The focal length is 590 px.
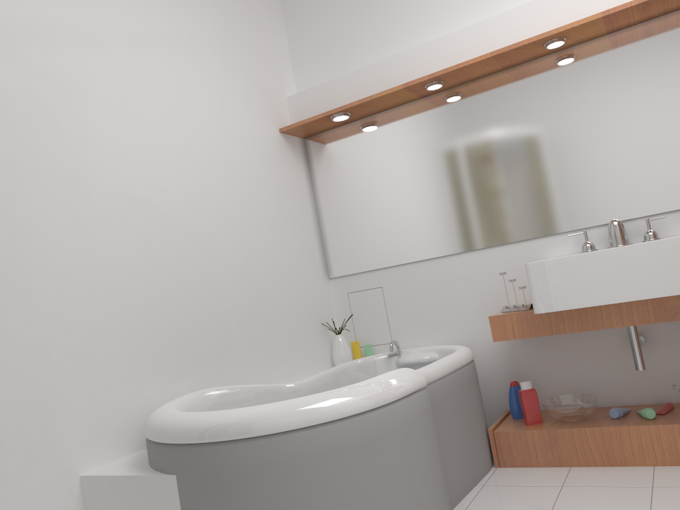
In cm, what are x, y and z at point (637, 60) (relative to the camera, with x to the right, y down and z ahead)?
(139, -91, 275)

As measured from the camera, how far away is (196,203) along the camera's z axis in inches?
107

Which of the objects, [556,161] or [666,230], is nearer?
[666,230]

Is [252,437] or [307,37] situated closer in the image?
[252,437]

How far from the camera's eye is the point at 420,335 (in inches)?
131

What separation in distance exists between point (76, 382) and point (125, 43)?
1.43 meters

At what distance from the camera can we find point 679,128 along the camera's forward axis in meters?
2.67

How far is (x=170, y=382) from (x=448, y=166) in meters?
1.82

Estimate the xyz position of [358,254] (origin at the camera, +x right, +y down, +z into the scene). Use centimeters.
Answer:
(11, -1, 350)

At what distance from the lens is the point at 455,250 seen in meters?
3.21

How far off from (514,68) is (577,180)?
0.66 meters

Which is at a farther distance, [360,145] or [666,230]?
[360,145]

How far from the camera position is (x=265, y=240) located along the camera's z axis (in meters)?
3.13

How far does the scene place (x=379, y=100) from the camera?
3.18 metres

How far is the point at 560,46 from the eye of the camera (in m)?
2.80

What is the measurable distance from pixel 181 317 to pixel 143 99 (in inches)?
37.7

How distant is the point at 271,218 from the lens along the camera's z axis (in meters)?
3.21

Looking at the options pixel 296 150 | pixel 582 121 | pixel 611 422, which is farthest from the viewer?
pixel 296 150

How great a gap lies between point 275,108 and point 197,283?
1.31 metres

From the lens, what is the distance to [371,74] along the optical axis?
3.28 m

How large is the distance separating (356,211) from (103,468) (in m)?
2.00

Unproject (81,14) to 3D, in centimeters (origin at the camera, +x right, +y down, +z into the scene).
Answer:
(-103, -96, 235)

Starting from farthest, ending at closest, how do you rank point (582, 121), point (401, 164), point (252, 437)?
point (401, 164) → point (582, 121) → point (252, 437)
